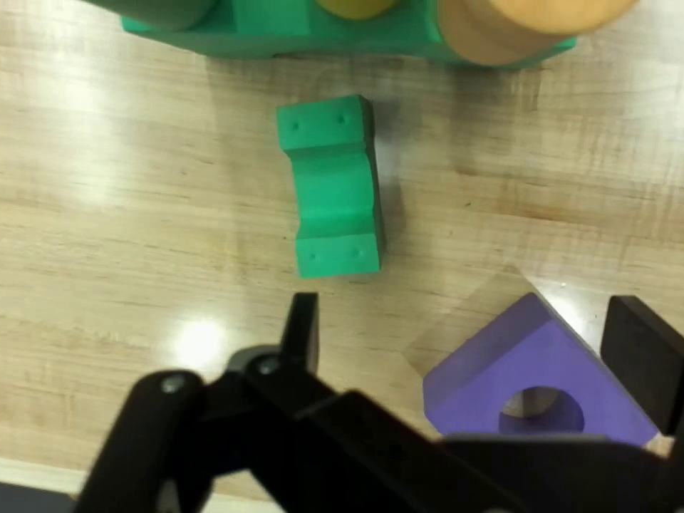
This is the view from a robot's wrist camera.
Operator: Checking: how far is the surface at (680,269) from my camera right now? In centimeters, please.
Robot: 25.1
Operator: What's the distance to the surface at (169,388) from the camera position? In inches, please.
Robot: 4.1
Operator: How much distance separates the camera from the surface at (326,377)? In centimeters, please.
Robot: 29.2
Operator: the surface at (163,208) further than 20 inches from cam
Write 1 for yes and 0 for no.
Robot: 0
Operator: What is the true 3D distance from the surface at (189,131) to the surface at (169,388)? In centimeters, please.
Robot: 19.0
